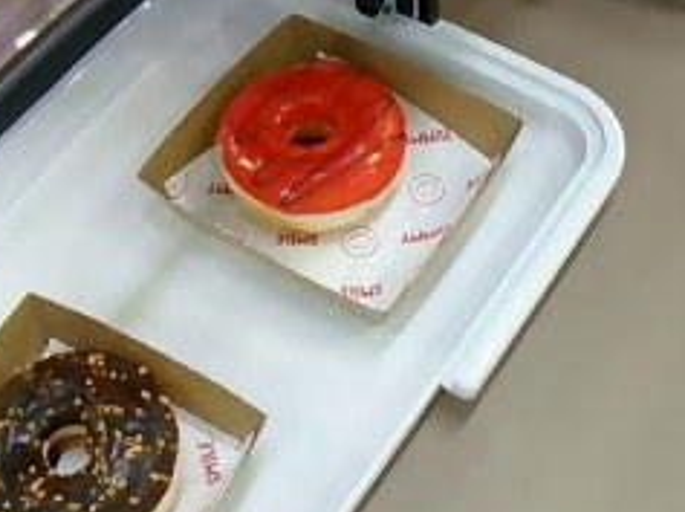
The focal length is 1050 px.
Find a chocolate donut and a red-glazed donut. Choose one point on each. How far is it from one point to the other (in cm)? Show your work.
Chocolate donut: at (76, 441), depth: about 41.8 cm
Red-glazed donut: at (313, 137), depth: about 50.3 cm
Offset across the image: about 16.5 cm
Depth offset = 50.3 - 41.8 = 8.5 cm
Distance = sqrt(offset across the image^2 + depth offset^2) = sqrt(16.5^2 + 8.5^2) = 18.6 cm
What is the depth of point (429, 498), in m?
0.445
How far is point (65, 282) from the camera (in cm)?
48.7
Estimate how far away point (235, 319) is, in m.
0.479
